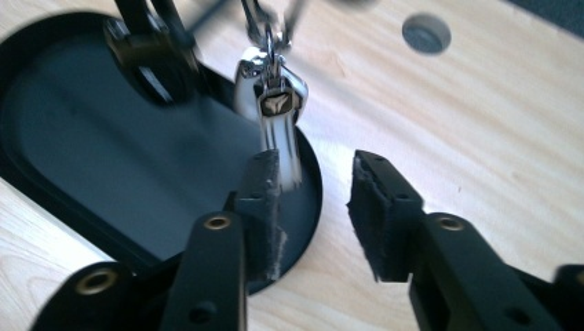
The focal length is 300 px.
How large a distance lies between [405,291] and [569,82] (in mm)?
261

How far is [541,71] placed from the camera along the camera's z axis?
11.47 inches

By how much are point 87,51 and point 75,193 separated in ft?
0.435

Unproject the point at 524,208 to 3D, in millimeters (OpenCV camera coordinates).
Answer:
(197, 37, 252)

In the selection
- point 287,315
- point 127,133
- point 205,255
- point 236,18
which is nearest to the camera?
point 205,255

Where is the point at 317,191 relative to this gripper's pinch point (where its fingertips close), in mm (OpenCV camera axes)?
(12, 14, 128)

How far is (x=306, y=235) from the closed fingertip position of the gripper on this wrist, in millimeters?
132

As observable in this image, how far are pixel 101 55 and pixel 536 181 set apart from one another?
1.329ft

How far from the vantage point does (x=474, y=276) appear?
55 millimetres

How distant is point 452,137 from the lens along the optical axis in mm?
268

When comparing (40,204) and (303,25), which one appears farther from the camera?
(303,25)

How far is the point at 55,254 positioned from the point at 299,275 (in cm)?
18.8

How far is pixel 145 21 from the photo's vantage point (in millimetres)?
141

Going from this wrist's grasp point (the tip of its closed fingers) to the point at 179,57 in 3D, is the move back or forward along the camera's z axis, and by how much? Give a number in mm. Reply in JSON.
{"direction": "forward", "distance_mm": 48}

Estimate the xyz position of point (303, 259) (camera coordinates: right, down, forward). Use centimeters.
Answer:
(1.0, 7.4, 23.4)

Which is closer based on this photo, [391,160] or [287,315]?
[287,315]

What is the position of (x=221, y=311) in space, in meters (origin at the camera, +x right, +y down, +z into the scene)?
(-0.011, 0.024, 0.049)

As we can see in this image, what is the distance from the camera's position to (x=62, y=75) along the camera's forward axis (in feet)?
0.873

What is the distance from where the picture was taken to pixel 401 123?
0.884 ft

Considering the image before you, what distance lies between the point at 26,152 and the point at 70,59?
0.090m

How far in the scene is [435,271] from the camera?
0.063m

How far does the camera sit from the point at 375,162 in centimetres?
9.5

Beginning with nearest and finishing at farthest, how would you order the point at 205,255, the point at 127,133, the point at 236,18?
the point at 205,255, the point at 127,133, the point at 236,18

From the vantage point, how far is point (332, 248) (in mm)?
237

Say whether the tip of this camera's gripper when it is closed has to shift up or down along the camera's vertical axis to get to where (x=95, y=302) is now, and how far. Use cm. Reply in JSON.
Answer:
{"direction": "down", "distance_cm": 1.7}

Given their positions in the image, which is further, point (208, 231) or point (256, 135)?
point (256, 135)

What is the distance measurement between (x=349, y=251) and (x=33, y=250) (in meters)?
0.243
